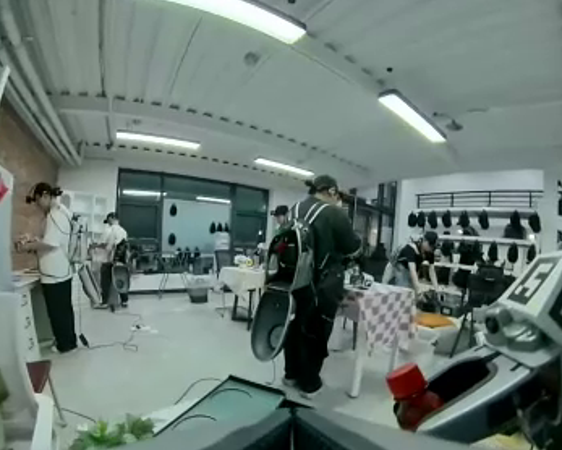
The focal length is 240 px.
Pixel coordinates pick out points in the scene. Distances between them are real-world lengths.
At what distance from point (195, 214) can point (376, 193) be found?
429.0 cm

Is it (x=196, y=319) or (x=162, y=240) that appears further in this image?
(x=162, y=240)

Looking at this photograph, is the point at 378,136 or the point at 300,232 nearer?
the point at 300,232

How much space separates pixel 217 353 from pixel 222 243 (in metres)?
3.394

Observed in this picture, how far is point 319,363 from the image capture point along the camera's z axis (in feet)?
4.653

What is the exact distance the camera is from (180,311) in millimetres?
3338

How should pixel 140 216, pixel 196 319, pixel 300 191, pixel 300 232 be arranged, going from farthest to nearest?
pixel 300 191 → pixel 140 216 → pixel 196 319 → pixel 300 232

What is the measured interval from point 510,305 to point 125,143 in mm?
5199

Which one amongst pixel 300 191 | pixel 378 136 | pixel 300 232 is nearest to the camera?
pixel 300 232

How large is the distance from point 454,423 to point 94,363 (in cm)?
248.2

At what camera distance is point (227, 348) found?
2.166 metres

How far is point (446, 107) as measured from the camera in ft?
8.335

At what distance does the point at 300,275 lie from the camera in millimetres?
1340

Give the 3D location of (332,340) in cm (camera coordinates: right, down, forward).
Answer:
(59.1, 128.5, 248.5)

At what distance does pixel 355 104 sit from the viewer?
2.939 m

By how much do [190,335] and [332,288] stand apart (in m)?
1.887

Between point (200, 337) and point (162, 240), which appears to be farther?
point (162, 240)

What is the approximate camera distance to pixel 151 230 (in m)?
4.711

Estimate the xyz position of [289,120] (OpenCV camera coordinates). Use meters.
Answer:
(0.108, -1.503, 3.541)

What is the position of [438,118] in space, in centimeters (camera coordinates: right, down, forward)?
(192.8, -143.6, 279.9)

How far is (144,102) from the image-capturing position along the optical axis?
9.837 feet

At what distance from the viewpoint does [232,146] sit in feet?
14.727

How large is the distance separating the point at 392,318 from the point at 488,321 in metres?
1.607
